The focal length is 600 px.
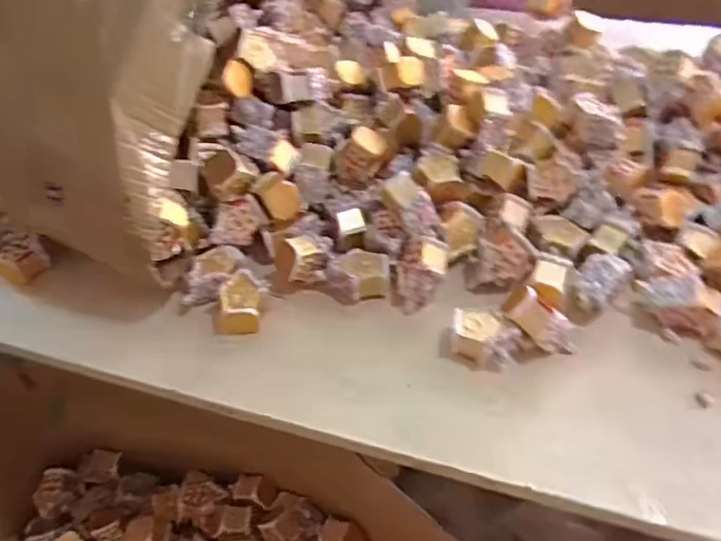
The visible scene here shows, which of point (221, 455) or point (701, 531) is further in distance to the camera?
point (221, 455)

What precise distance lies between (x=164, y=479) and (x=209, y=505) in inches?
8.77

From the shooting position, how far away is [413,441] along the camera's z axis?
694mm

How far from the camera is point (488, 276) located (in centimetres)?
81.2

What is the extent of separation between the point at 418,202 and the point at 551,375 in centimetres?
28.1

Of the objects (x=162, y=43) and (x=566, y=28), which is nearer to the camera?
(x=162, y=43)

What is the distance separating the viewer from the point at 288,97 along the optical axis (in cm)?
90.1

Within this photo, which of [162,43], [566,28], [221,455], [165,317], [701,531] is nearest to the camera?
[701,531]

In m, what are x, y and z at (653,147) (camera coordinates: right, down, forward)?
(0.448, -0.188, 0.912)

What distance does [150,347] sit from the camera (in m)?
0.747

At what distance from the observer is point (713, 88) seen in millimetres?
902

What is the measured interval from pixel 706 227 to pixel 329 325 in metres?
0.536

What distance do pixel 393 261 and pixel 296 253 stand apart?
13.6cm

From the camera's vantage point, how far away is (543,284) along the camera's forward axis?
0.754 metres

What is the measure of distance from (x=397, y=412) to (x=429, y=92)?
54.2 cm

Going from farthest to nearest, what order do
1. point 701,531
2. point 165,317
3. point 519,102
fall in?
point 519,102
point 165,317
point 701,531

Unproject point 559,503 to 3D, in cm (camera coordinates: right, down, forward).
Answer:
(21.1, 24.7, 63.2)

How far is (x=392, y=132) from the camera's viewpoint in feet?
3.036

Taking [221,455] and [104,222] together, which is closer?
[104,222]

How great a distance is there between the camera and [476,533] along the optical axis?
1.239 m

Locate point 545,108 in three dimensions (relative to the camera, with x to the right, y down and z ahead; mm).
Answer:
(290, -253, 934)

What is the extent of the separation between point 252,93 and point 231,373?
1.381 feet

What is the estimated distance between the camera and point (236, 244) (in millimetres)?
853
